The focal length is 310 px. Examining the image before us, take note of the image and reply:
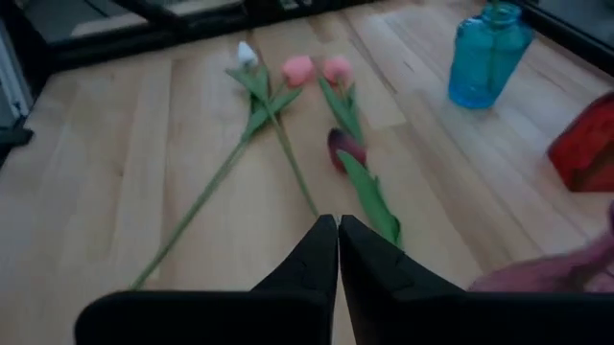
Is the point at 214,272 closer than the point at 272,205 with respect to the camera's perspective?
Yes

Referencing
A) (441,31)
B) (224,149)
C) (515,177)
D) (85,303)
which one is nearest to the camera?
(85,303)

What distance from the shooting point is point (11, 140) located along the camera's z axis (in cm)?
37.8

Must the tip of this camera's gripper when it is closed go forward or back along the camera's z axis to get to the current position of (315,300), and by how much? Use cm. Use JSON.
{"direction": "back", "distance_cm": 7.5}

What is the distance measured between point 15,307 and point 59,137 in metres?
0.219

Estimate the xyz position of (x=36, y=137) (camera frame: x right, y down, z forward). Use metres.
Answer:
(-0.348, -0.046, 0.390)

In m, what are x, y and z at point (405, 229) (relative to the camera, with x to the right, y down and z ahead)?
(0.081, 0.047, 0.261)

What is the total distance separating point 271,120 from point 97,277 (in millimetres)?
227

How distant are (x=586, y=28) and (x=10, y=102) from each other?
0.774 m

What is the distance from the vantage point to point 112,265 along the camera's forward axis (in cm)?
26.6

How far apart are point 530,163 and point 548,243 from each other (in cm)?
8.5

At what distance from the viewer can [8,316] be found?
24.6 centimetres

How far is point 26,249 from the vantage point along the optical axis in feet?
0.931

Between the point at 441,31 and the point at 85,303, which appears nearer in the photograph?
the point at 85,303

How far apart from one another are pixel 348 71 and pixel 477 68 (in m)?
0.155

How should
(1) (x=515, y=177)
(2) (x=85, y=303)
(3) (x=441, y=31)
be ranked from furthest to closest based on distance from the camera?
(3) (x=441, y=31)
(1) (x=515, y=177)
(2) (x=85, y=303)

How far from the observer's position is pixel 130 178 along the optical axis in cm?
32.9

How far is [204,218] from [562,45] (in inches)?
19.43

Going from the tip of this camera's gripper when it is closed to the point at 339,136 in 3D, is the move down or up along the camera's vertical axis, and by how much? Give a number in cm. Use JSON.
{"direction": "up", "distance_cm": 5.4}

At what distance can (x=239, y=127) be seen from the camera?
0.364 m

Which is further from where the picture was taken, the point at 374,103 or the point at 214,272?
the point at 374,103

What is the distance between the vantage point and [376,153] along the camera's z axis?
0.317m

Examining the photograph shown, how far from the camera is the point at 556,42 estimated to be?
411mm

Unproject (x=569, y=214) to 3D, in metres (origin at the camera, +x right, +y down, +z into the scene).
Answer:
(0.216, 0.034, 0.255)

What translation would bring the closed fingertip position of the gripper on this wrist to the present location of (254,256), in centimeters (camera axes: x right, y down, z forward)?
(-5.7, 5.1, 15.0)

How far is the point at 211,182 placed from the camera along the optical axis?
1.031ft

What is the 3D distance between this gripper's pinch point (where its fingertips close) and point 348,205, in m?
0.174
